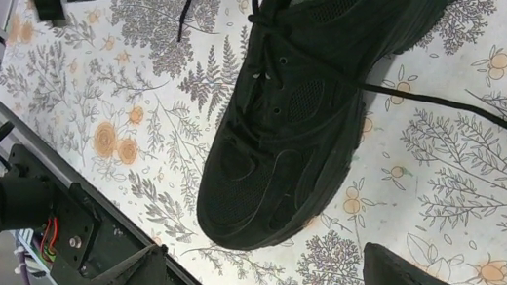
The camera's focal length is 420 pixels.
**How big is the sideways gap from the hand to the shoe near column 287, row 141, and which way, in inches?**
right: 0.5 inches

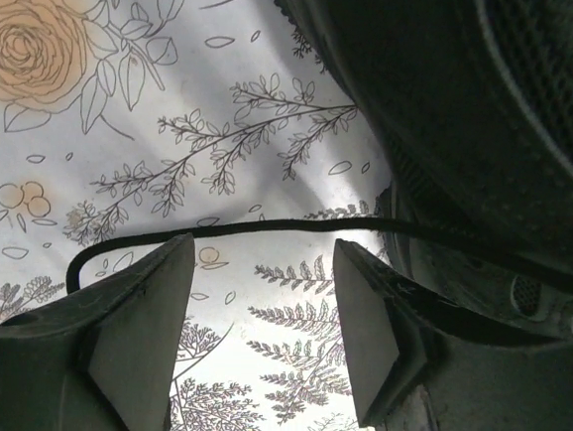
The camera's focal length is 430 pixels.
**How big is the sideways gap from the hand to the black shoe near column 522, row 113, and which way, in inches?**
right: 1.5 inches

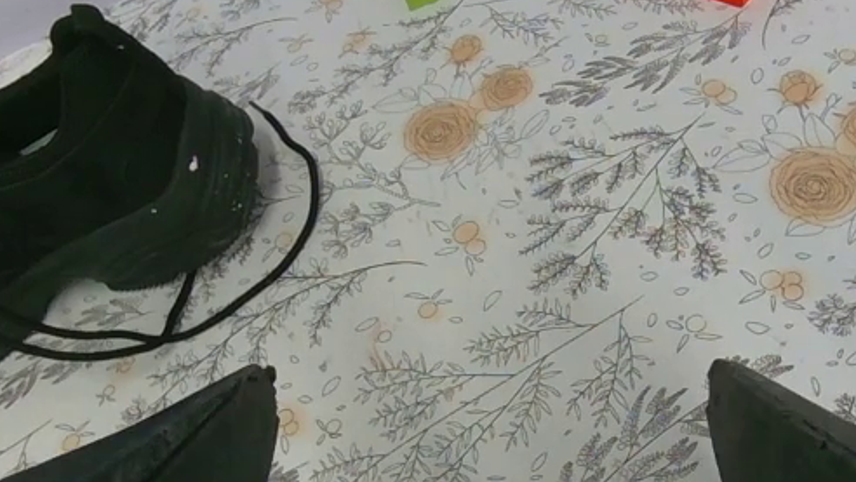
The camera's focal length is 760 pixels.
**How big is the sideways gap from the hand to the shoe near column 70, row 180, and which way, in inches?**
left: 6.9 inches

